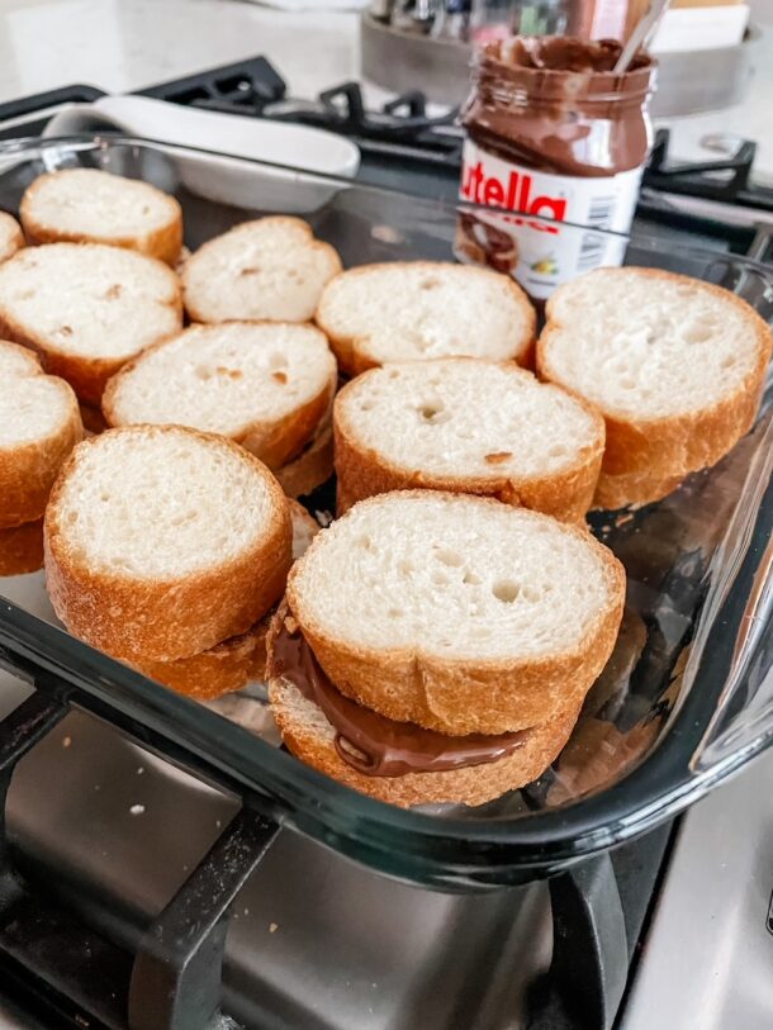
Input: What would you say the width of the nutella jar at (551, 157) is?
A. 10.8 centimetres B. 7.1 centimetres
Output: B
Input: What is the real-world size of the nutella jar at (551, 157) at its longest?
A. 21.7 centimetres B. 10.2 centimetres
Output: B
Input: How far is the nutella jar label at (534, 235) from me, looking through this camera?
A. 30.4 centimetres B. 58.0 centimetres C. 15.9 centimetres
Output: B
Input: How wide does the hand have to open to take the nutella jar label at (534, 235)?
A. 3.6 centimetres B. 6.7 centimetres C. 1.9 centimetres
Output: B
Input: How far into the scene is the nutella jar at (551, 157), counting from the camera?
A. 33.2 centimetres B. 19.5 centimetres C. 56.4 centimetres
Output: C
